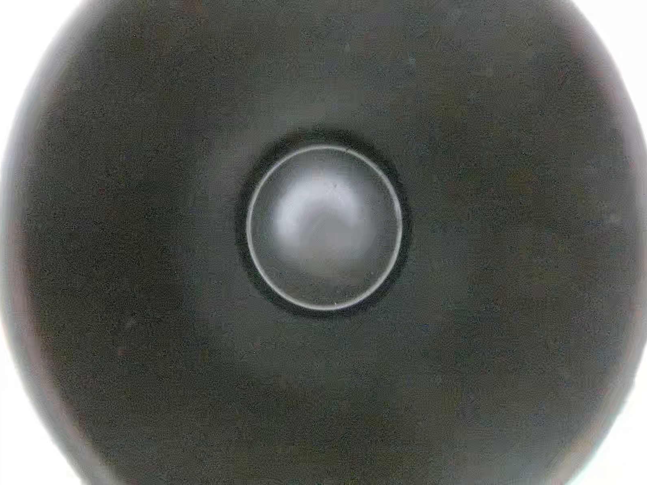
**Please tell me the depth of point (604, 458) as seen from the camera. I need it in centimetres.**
17.0 cm.

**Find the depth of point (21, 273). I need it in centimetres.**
4.9 cm.

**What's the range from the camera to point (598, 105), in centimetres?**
5.1 cm.

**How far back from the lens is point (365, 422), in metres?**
0.073 m.

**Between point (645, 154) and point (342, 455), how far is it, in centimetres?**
8.8 cm.

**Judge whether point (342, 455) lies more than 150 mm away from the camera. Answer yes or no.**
No.

